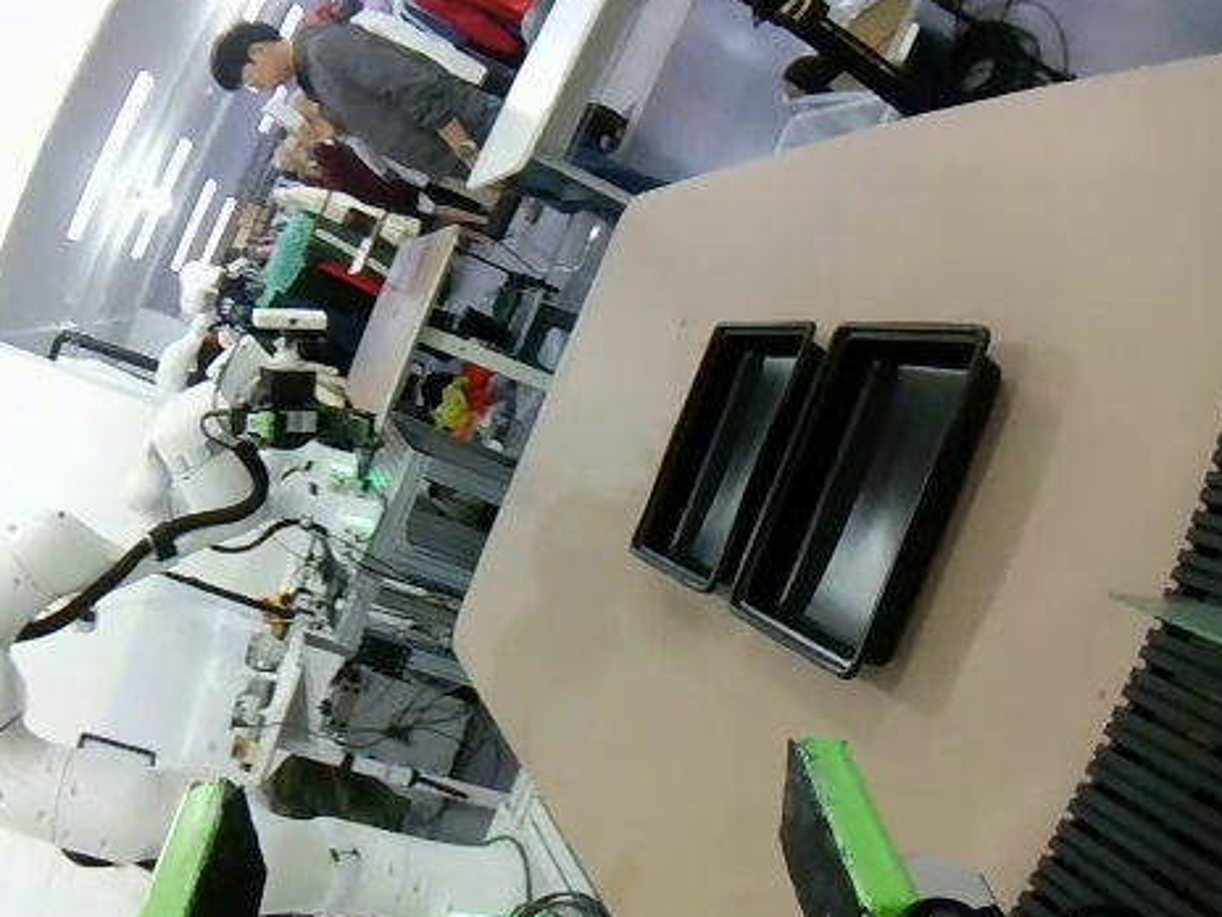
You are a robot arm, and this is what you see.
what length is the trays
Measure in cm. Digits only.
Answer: 19.0
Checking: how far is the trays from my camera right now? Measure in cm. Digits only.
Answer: 52.9
